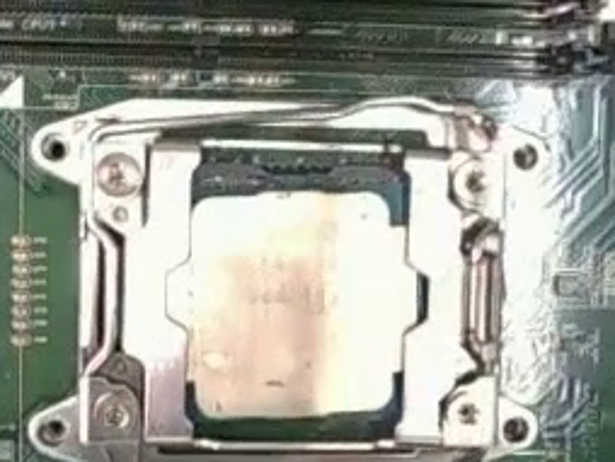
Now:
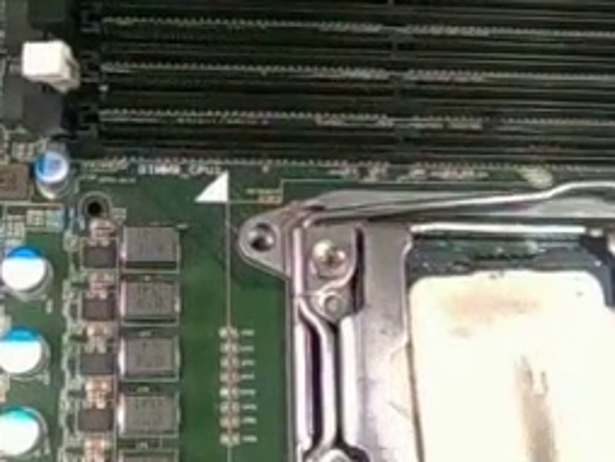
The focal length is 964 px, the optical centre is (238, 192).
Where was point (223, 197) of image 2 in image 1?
[18, 103]
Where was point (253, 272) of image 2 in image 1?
[46, 180]
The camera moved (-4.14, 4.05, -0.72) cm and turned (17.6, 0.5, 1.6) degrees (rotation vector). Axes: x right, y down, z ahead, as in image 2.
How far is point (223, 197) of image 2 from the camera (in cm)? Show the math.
Match in image 1: (18, 103)
Lens distortion: small
Corrected for the turn = (18, 103) rotated by (-17.6, -0.5, -1.6) degrees = (6, 409)
Parallax in x = 6 - 223 = -217 px
Pixels from centre = 6 - 238 = -232 px
Depth = (focal length * move right - pixels from centre * move ahead) / parallax = (964 * (-4.14) - (-232) * (-0.72)) / (-217) = (-3990.96 - 167.04) / (-217) = -4158 / (-217) = 19.2 cm
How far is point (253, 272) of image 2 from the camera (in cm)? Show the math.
Match in image 1: (46, 180)
Lens distortion: small
Corrected for the turn = (46, 180) rotated by (-17.6, -0.5, -1.6) degrees = (32, 491)
Parallax in x = 32 - 253 = -221 px
Pixels from centre = 32 - 238 = -206 px
Depth = (focal length * move right - pixels from centre * move ahead) / parallax = (964 * (-4.14) - (-206) * (-0.72)) / (-221) = (-3990.96 - 148.32) / (-221) = -4139.28 / (-221) = 18.7 cm
